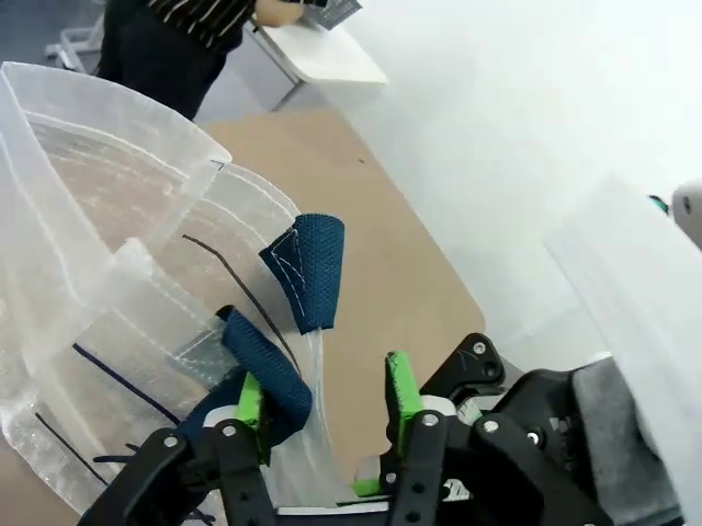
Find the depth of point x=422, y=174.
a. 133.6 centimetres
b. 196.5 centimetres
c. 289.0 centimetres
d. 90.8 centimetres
a
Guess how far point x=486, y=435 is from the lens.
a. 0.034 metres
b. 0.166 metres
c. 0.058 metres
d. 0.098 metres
d
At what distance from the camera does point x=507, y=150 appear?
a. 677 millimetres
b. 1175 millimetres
b
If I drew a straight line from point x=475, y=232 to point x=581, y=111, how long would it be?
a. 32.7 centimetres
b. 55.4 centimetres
b
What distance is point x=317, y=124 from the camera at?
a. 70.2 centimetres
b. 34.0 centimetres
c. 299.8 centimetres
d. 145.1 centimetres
a
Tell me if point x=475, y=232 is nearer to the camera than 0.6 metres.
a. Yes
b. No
b
